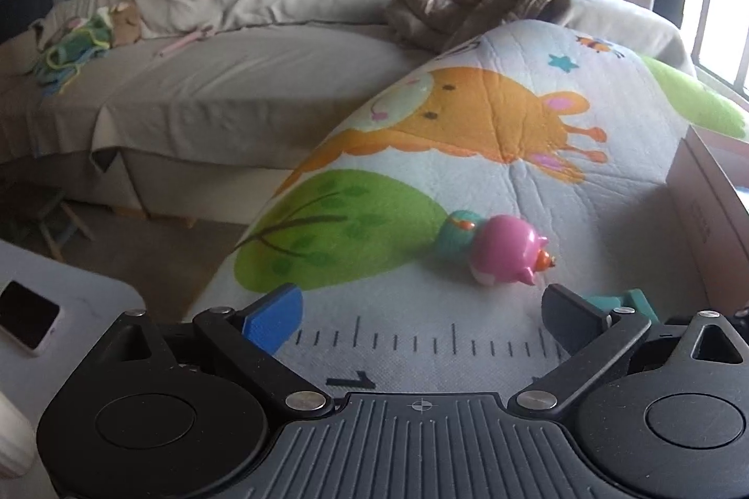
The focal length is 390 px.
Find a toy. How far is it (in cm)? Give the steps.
Position in the image: (502, 249)
Edge pixels: (435, 243), (551, 256)
Apparent size = sqrt((551 - 435)^2 + (256 - 243)^2) = 117 px
Physical size ≈ 7.1 cm
Distance from the camera = focal length * physical size / apparent size = 390 * 7.1 / 117 = 23.7 cm
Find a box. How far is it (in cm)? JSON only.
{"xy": [740, 270], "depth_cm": 18.6}
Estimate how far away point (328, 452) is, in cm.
4.8
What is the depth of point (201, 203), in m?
0.907
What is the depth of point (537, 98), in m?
0.450
